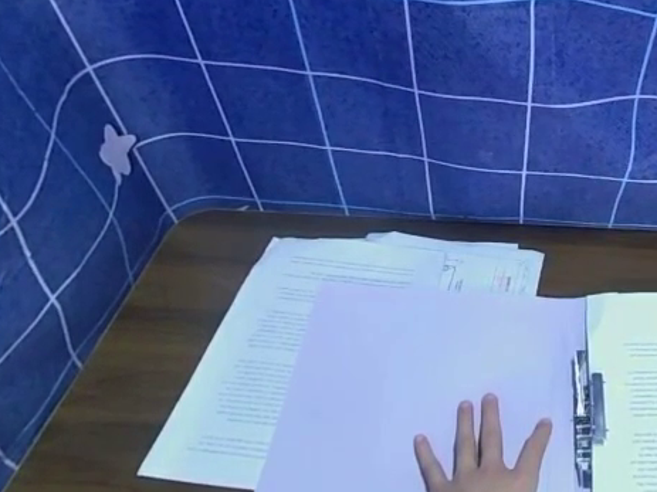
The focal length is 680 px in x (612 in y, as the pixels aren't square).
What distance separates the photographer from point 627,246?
0.704m

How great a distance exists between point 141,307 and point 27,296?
0.185m

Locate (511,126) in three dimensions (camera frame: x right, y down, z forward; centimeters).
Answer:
(16.5, -12.2, 60.5)

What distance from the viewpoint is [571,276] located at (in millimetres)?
689

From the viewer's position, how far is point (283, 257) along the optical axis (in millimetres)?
799

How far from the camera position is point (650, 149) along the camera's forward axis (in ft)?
1.955

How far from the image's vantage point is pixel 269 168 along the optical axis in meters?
0.791

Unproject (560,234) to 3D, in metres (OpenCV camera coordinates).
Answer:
(0.258, -0.012, 0.736)

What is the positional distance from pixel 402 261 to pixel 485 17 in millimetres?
335

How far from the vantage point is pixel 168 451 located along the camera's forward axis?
66.3 cm

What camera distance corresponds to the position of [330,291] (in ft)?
2.442

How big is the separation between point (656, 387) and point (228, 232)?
515 mm

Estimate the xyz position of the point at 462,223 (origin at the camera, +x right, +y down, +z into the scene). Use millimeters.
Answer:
(153, -28, 780)

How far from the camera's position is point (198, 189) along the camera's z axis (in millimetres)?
841

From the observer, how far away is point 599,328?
2.032 ft
